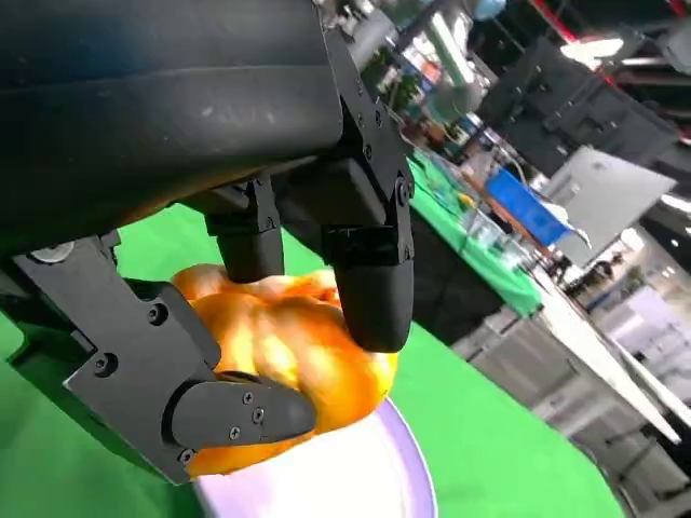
Input: Using depth, how far is the spot at 393,486 from the spot at 546,146?
Output: roughly 2238 mm
Input: Depth estimate for the spot at 607,367, please.
Output: roughly 1259 mm
Input: What's the range from the camera to the spot at 43,450?
Output: roughly 186 mm
Input: Could you estimate how far the spot at 323,468 is from the camera?
Output: roughly 281 mm
Input: Which is the more faraway one, the spot at 546,146 or the spot at 450,19?
Output: the spot at 546,146
Input: How far away does the spot at 542,501 sit from the point where this was shot?
Output: roughly 465 mm
